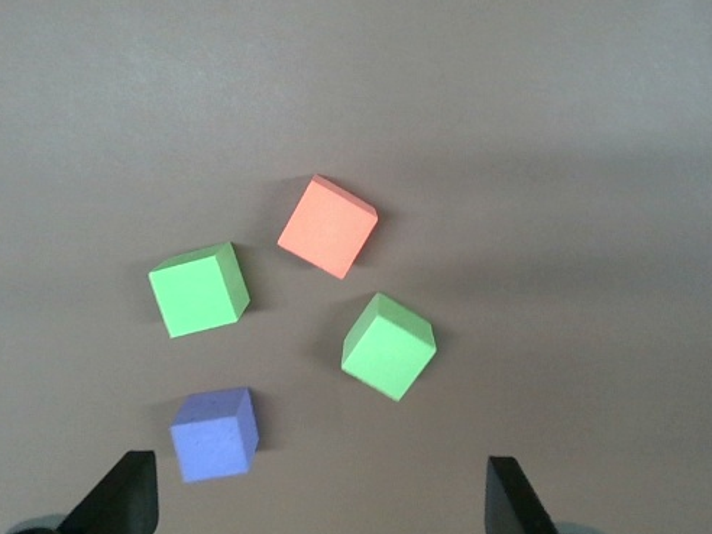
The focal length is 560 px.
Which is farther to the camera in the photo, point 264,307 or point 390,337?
point 264,307

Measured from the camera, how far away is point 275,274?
0.52 metres

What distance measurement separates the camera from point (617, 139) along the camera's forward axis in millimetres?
493

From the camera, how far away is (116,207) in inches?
19.83

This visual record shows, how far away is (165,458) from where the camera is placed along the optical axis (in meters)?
0.57

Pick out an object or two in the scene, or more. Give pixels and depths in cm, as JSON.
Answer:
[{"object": "orange cube", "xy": [327, 226], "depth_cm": 45.2}, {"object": "green cubes", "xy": [197, 290], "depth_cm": 45.9}]

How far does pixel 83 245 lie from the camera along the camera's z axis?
1.678ft

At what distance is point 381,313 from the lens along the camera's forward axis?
475 millimetres

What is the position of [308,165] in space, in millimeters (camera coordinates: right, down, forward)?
(-42, -89, 497)

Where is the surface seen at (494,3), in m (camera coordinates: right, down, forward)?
(0.115, -0.219, 0.465)

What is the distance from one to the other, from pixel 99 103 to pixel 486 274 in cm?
37.5

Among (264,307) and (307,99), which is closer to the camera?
(307,99)

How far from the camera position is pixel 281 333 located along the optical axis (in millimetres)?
535

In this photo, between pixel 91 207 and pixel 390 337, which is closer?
pixel 390 337

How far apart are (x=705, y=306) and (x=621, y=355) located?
0.09 meters

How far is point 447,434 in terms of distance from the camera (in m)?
0.56

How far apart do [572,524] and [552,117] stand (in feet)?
1.38

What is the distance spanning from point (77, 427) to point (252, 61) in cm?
39.4
